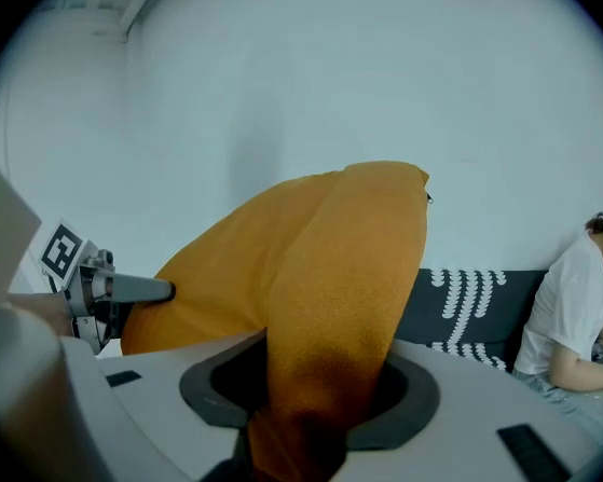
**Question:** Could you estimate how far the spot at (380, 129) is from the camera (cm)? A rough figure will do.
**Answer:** Roughly 39 centimeters from the viewpoint.

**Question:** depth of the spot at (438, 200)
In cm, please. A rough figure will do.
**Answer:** That's 40 centimeters.

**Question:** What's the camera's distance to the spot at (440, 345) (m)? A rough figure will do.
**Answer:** 0.46 meters or so.

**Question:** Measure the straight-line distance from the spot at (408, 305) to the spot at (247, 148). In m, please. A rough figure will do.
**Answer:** Around 0.83 meters.

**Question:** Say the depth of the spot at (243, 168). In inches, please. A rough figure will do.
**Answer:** 24 inches from the camera.

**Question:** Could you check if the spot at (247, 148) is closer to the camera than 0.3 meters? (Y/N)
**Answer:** N

